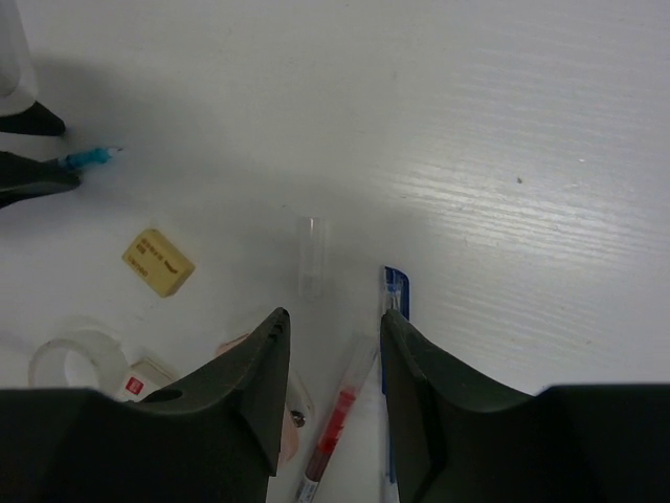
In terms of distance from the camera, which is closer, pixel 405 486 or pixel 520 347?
pixel 405 486

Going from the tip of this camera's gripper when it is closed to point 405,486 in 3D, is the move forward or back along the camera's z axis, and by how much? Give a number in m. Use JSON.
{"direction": "back", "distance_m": 0.055}

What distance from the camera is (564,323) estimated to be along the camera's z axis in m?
0.198

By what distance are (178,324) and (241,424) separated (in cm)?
17.5

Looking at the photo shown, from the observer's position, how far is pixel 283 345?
0.409ft

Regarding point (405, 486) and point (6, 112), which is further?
point (6, 112)

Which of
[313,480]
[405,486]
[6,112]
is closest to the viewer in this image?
[405,486]

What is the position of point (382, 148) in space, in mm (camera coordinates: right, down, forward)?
(21, -53, 205)

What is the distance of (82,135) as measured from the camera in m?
0.230

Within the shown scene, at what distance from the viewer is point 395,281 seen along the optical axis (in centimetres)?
20.6

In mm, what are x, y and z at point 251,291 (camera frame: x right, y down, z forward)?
(-48, 20, 222)

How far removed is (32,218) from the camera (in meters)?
0.239

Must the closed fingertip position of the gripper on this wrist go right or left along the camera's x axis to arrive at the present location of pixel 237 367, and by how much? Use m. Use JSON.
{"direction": "left", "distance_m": 0.021}

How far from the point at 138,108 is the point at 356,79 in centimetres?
12.0

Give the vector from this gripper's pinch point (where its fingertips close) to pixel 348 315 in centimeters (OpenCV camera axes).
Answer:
(0.6, 0.9, 6.6)

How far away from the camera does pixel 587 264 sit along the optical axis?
194 mm

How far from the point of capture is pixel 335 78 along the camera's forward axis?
0.205 meters

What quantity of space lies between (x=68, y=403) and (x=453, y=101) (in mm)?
201

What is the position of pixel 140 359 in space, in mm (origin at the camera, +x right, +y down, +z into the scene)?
(-115, 61, 237)

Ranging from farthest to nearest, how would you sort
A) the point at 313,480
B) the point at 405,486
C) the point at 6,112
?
the point at 313,480
the point at 6,112
the point at 405,486

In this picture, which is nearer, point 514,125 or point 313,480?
point 514,125

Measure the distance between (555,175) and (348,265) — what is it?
0.108 meters

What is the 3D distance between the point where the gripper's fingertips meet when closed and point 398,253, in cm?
7.1

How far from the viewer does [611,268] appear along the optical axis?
19.3 centimetres

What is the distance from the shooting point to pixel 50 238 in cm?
23.8

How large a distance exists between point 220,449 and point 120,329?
208 millimetres

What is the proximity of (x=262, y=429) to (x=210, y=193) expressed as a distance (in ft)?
0.516
